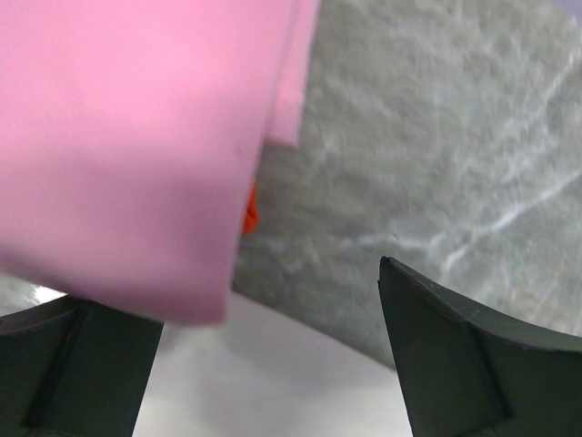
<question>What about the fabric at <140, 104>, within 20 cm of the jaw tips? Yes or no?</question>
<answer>yes</answer>
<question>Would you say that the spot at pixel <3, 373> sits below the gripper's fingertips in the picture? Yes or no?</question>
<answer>yes</answer>
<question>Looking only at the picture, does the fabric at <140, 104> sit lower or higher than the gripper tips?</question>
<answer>higher</answer>
